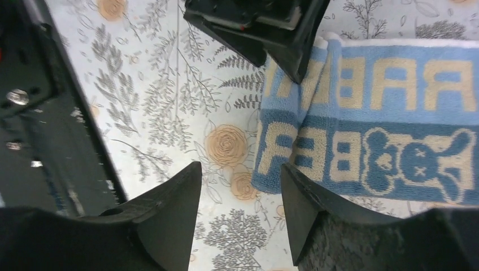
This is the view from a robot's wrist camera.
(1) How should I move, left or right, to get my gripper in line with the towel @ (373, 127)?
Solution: right
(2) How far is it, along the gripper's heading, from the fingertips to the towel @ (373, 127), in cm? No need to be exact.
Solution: 5
